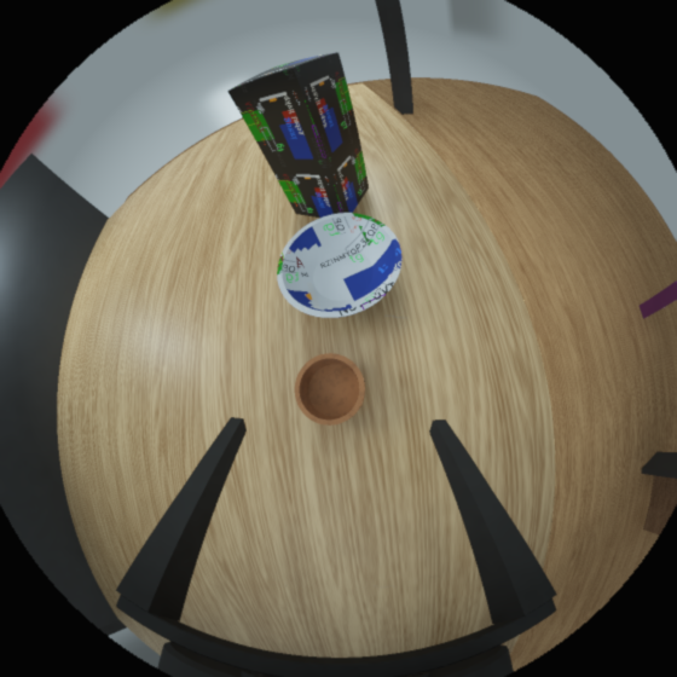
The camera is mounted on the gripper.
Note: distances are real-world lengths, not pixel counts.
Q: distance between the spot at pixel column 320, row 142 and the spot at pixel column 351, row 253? 10.3 centimeters
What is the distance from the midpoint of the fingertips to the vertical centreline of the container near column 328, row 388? 2.8 centimeters
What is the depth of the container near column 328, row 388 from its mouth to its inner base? 1.5 centimeters
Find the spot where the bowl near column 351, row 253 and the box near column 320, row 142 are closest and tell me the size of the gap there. 1.2 centimeters
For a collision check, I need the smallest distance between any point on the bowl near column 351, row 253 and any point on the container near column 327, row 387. 2.5 centimeters
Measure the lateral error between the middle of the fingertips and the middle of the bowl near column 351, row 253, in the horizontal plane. 12.4 centimeters
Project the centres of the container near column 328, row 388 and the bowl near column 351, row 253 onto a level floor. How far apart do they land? 10.0 centimeters
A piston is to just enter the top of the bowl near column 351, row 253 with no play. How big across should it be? 9.3 centimeters
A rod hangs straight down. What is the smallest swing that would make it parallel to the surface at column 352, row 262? 90°
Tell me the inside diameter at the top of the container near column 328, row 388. 4.3 centimeters
